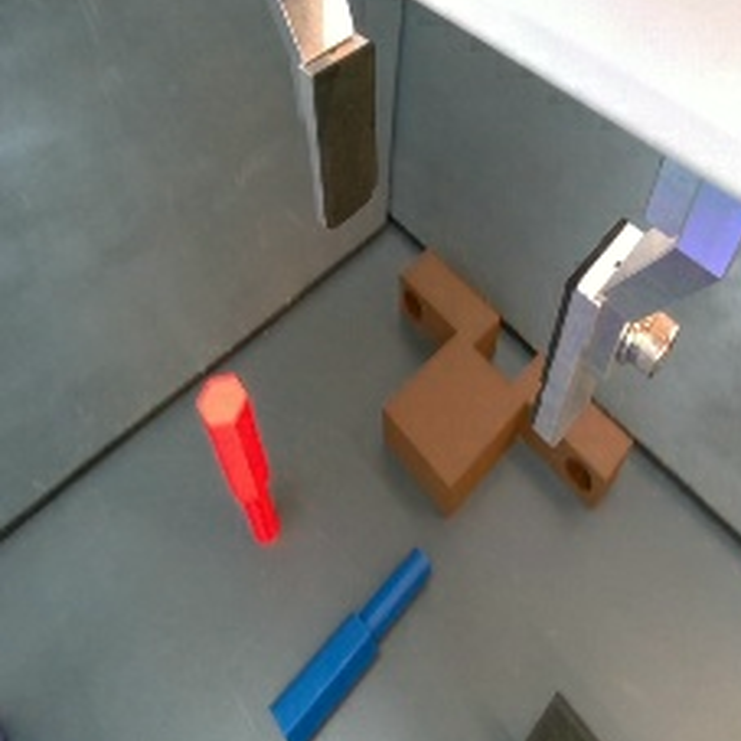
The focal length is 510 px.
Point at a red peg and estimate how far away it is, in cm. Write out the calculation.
Location: (226, 412)
Opposite edges: (224, 466), (263, 450)
Span in the image = sqrt((263 - 224)^2 + (466 - 450)^2) = 42 px
Actual span: about 2.0 cm
Depth = focal length * actual span / span in the image = 510 * 2.0 / 42 = 24.3 cm
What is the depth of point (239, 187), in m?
0.371
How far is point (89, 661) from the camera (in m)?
0.277
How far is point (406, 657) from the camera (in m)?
0.281
